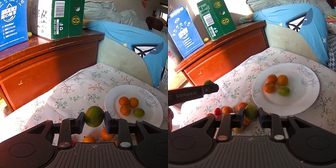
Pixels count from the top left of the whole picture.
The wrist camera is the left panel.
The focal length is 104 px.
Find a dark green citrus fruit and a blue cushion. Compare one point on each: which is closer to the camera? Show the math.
Dark green citrus fruit: at (94, 116), depth ≈ 14.1 cm
Blue cushion: at (144, 38), depth ≈ 34.6 cm
Comparison: 14.1 < 34.6
Closer to the camera: dark green citrus fruit
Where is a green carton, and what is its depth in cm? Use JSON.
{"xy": [61, 15], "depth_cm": 23.3}
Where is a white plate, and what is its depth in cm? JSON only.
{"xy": [155, 118], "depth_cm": 28.2}
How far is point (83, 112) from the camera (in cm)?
14.9
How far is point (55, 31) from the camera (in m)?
0.25
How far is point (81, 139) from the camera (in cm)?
23.0
